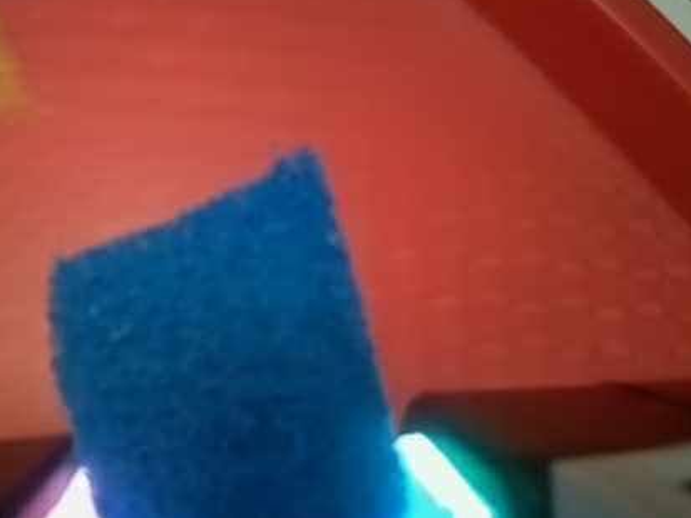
In camera coordinates, the point at column 499, row 35 has a depth of 14.2 centimetres.
The real-world distance between the point at column 589, row 184 and the point at column 151, row 0 is approximately 11.3 centimetres.
The point at column 589, row 184 sits 13.6 centimetres from the camera.
The photo places the point at column 492, row 281 at a depth of 12.6 centimetres.
